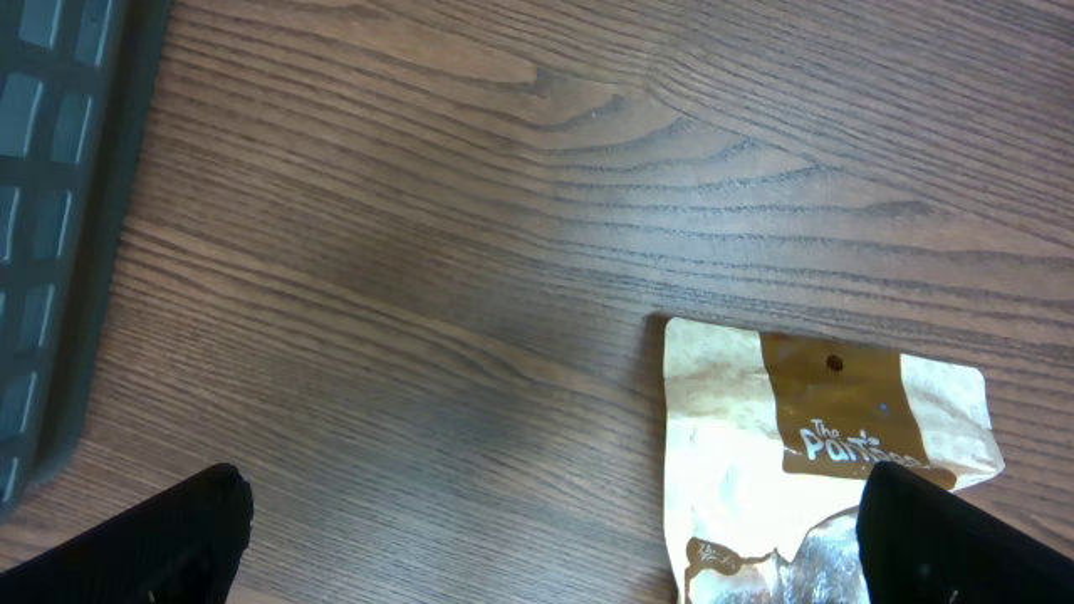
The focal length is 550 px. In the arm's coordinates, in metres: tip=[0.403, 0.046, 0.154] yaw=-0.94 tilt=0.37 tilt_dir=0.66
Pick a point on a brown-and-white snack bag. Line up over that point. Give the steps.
Brown-and-white snack bag: at (796, 410)
Going straight down, the gripper lands at: (541, 344)
Offset right in the picture ≈ 0.115 m
Offset up in the picture ≈ -0.026 m
Picture right, in the arm's axes = (cos(yaw), sin(yaw)) = (cos(-0.94), sin(-0.94)) = (0.590, -0.808)
Picture up, in the arm's axes = (-sin(yaw), cos(yaw)) = (0.808, 0.590)
Move = offset right × picture right + offset up × picture up = 0.115 × (0.590, -0.808) + (-0.026) × (0.808, 0.590) = (0.047, -0.108) m
New position = tip + move = (0.403, 0.046) + (0.047, -0.108) = (0.450, -0.062) m
Length of the move = √(0.047² + (-0.108)²) = 0.118 m
Lined up before moving (within 0.02 m)? 0.118 ≥ 0.02, so no
